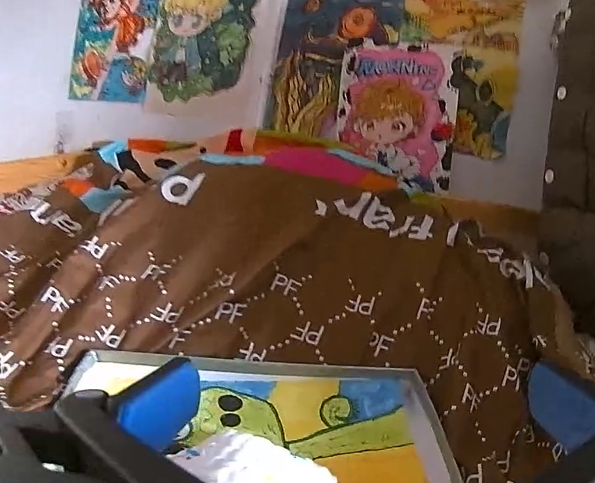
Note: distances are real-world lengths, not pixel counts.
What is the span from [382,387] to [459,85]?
0.722 m

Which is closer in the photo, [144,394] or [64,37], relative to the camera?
[144,394]

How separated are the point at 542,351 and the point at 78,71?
1.235 metres

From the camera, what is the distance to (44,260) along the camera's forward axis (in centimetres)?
65.2

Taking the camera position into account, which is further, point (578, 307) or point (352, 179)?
point (352, 179)

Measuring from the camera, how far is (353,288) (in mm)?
619

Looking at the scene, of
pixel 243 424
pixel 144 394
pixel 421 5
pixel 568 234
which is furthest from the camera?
pixel 421 5

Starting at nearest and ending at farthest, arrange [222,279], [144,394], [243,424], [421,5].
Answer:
[144,394] < [243,424] < [222,279] < [421,5]

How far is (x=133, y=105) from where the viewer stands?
1.188m

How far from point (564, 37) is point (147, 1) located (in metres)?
0.944

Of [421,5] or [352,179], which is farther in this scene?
[421,5]

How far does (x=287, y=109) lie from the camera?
1105 millimetres

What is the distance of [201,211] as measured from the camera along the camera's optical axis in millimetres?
714

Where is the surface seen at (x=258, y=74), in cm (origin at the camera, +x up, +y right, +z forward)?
(37.0, -9.2, 110.5)

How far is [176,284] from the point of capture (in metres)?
0.615

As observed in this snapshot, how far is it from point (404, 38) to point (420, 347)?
719mm

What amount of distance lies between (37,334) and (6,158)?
1049 millimetres

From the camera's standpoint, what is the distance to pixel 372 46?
1032mm

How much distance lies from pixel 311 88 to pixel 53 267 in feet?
2.192

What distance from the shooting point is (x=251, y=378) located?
1.736 feet

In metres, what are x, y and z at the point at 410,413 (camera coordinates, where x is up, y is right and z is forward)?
(-0.176, 0.112, 0.499)

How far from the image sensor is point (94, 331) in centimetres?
54.2

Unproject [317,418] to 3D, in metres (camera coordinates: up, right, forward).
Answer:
(-0.176, 0.017, 0.496)
